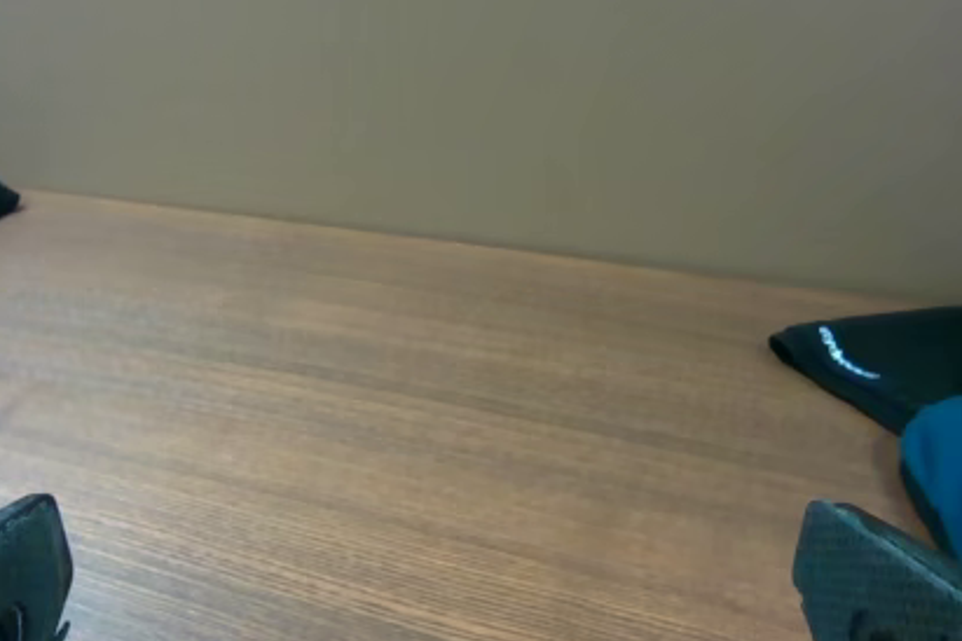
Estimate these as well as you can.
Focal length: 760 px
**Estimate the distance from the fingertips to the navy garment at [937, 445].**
14.7 inches

